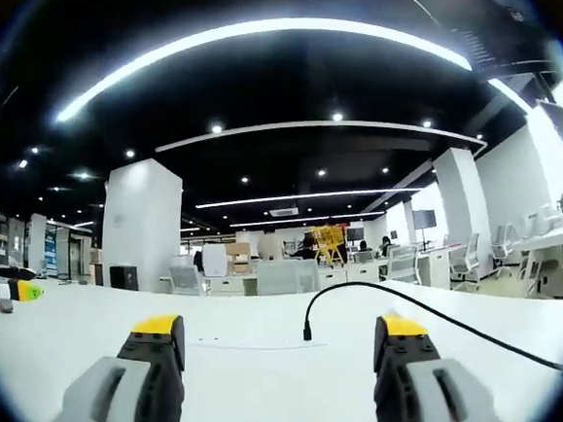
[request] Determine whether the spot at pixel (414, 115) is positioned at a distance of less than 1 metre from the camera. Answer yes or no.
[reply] No.
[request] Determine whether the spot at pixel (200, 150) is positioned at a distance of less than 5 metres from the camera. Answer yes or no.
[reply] Yes.
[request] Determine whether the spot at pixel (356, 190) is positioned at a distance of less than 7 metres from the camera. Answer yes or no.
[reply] Yes.
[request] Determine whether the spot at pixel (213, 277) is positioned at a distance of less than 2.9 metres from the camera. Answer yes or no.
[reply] Yes.
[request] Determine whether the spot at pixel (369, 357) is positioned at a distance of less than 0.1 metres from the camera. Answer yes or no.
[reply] No.
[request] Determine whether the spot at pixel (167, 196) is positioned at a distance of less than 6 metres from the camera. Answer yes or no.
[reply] Yes.
